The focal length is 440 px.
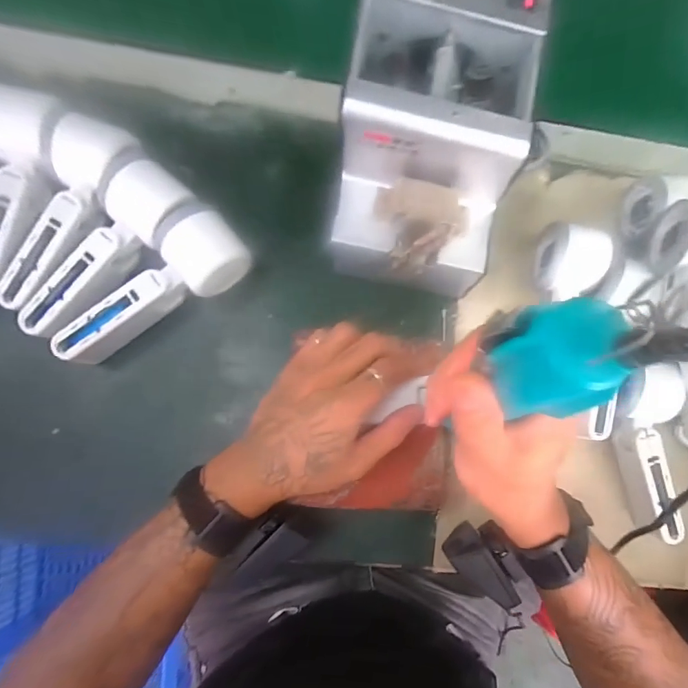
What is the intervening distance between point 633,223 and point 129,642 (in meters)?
0.54

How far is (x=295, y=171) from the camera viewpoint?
44.4cm

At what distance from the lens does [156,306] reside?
0.38 metres

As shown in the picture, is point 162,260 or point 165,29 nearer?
point 162,260

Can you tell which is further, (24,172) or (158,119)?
(158,119)

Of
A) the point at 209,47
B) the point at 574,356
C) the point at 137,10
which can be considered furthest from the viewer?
the point at 209,47

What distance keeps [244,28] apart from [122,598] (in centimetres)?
120.2

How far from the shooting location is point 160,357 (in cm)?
44.2

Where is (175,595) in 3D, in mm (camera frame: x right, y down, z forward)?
(-117, 180, 308)

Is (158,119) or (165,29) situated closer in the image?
(158,119)

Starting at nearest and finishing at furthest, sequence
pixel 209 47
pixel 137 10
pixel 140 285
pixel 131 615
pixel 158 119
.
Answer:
1. pixel 131 615
2. pixel 140 285
3. pixel 158 119
4. pixel 137 10
5. pixel 209 47

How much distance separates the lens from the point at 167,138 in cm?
44.1

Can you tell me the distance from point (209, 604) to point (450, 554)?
1.129 feet

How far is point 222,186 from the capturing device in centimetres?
43.8

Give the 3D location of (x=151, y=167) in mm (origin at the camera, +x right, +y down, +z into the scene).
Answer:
(-145, -131, 388)

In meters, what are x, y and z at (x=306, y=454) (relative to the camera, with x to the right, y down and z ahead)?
(-0.023, 0.078, 0.299)

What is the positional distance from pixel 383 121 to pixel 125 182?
20.4 cm

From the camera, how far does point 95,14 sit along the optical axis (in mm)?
899

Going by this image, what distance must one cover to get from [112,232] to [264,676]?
0.45 m

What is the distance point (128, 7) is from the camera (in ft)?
3.08

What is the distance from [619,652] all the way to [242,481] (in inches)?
11.13

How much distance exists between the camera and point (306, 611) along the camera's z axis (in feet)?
1.55

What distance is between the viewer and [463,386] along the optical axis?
192mm
